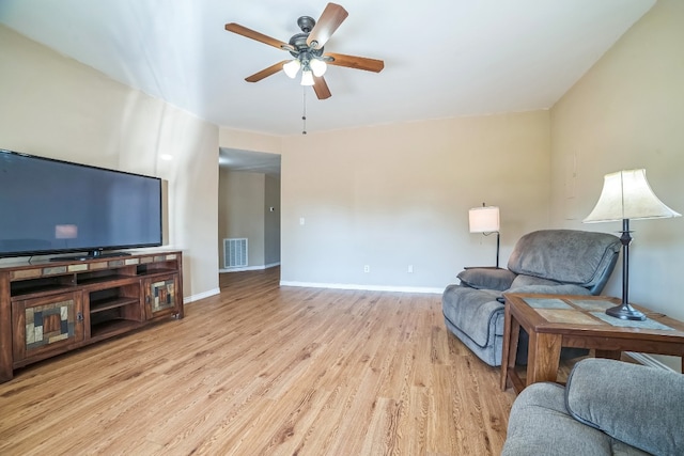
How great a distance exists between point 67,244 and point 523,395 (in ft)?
10.6

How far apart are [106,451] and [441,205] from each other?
3.98 m

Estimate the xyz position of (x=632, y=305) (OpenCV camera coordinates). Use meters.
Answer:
(1.54, 0.41, 1.46)

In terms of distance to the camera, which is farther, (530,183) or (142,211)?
(530,183)

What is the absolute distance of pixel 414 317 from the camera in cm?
308

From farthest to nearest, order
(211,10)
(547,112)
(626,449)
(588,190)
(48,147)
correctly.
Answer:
1. (547,112)
2. (588,190)
3. (48,147)
4. (211,10)
5. (626,449)

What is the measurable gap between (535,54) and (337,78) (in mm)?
1795

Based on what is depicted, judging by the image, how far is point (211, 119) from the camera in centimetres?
387

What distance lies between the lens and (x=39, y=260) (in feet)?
7.25

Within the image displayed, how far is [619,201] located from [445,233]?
8.89 feet

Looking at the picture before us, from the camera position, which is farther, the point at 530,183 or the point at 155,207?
the point at 530,183

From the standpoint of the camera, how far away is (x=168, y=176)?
3.39m

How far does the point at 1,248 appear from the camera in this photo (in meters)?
1.90

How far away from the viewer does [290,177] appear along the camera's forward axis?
467 cm

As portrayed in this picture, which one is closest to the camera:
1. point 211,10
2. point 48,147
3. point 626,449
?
point 626,449

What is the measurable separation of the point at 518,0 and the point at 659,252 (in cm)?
195

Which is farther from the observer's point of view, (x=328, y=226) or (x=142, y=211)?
(x=328, y=226)

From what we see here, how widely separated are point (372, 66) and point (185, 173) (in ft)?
9.14

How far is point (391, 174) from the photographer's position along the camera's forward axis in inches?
166

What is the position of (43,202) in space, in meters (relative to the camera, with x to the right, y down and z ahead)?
(-2.28, -0.20, 2.10)

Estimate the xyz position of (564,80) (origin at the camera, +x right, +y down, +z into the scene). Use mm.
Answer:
(2327, -1540, 2881)

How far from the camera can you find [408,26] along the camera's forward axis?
2.06m

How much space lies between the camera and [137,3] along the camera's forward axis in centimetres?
183
